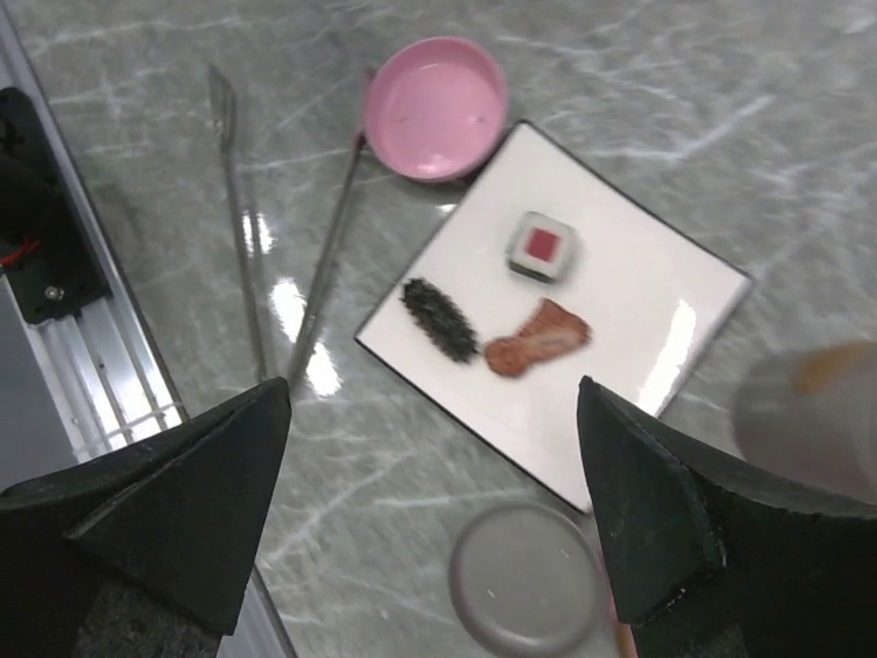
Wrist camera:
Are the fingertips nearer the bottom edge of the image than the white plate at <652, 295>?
Yes.

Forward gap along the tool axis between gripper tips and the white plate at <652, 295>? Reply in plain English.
The forward distance from the fingertips along the tool axis to the white plate at <652, 295> is 7.8 inches.

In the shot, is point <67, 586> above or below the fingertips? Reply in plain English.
Point <67, 586> appears below the fingertips in the shot.

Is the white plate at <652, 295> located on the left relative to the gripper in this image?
no

